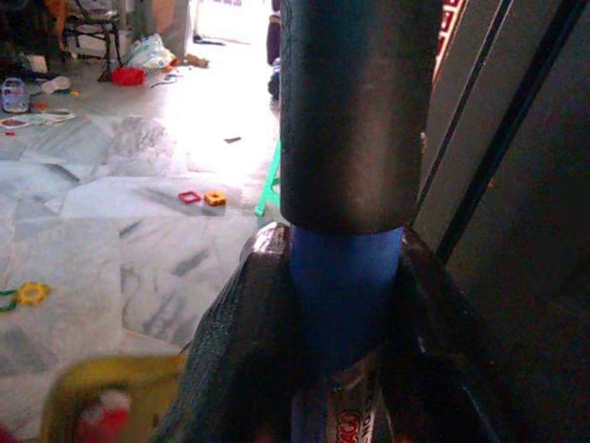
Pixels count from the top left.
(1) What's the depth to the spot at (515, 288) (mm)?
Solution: Approximately 430mm.
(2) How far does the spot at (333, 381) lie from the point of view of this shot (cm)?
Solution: It's roughly 7.5cm from the lens.
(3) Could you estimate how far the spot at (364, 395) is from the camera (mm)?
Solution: The spot at (364, 395) sits about 79mm away.
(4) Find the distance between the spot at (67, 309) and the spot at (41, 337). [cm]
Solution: About 9.1cm, straight-line.
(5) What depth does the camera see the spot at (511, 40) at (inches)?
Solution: I'd say 12.6in.
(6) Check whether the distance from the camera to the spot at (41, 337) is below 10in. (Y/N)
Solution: N
